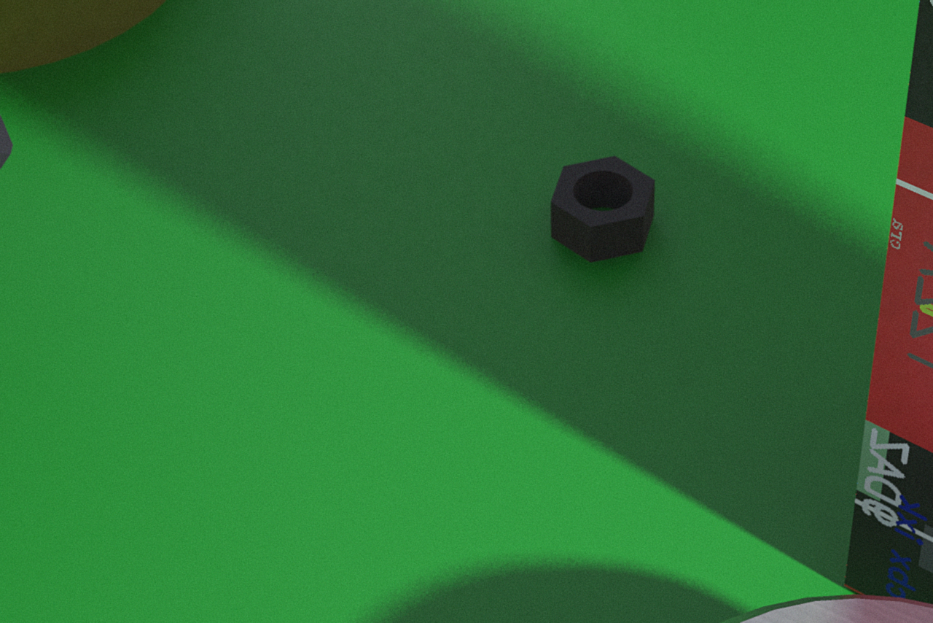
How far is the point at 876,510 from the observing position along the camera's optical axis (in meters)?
0.395

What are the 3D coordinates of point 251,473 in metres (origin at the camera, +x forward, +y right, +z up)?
(0.437, -0.040, -0.030)

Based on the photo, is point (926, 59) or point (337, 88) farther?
point (337, 88)

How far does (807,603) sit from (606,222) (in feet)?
0.400

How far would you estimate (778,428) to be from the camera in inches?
17.37

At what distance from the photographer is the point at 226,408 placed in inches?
17.69

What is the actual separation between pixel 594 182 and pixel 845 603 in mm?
139

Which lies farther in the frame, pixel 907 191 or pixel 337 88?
pixel 337 88

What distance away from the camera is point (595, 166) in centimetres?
48.0

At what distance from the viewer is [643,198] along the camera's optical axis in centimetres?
47.3

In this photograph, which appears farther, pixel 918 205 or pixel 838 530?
pixel 838 530

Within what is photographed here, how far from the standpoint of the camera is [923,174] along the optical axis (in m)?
0.342

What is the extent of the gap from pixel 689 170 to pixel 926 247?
0.147 meters

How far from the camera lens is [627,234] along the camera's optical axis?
18.57 inches

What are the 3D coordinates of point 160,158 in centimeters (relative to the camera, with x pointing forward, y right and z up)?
(50.2, -6.6, 3.3)

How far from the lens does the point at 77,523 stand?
0.430 metres

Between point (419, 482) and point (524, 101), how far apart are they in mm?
112
